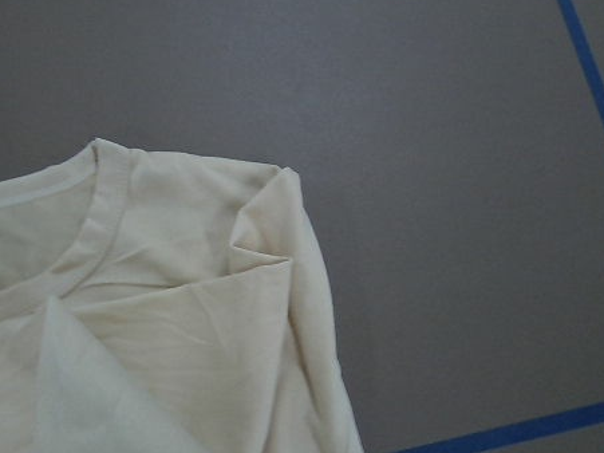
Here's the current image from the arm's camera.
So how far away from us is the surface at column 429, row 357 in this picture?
About 343 millimetres.
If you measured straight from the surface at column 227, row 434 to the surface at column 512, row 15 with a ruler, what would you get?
About 317 millimetres.
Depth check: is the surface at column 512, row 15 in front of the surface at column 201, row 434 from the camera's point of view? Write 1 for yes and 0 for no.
0
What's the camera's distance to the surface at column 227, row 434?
About 307 millimetres.
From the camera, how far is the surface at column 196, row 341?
About 325 millimetres.
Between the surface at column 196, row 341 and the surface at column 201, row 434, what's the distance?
About 48 millimetres.
